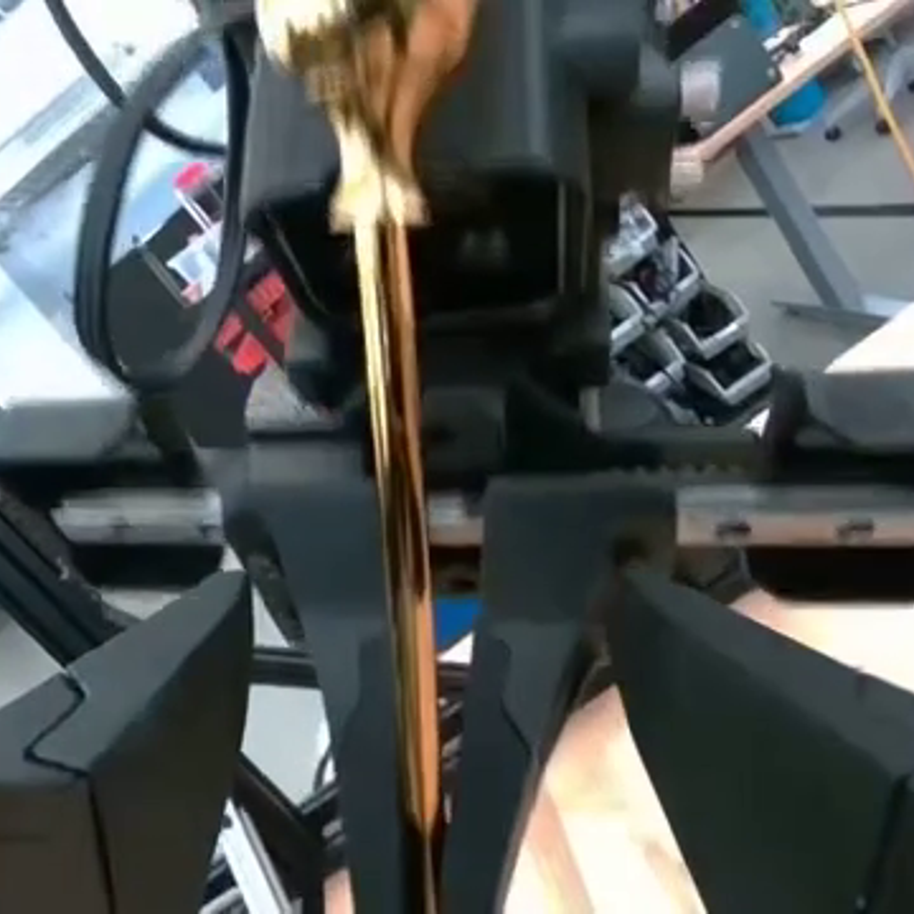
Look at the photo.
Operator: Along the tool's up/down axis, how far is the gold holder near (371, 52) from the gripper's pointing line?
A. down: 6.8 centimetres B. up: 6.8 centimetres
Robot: B
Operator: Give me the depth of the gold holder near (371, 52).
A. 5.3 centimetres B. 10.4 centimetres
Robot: B
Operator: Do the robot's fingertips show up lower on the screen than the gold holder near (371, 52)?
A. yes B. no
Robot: A
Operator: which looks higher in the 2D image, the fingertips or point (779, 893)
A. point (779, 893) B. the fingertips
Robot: B
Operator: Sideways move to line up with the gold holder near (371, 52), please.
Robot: left: 0.8 centimetres
